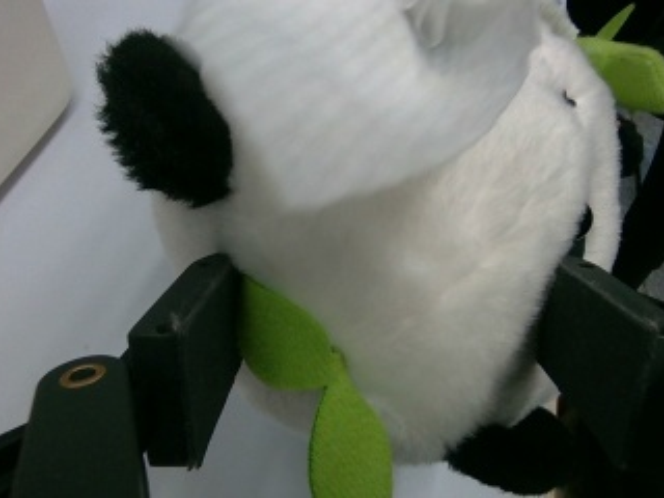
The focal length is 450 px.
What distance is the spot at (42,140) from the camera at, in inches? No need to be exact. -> 11 inches
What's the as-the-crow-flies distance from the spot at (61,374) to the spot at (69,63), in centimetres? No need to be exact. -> 31 centimetres
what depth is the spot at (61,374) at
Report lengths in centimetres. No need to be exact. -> 7 centimetres
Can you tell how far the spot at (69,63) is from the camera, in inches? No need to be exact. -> 12 inches
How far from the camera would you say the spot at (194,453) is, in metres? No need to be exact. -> 0.07 metres
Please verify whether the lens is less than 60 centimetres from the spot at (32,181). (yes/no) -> Yes
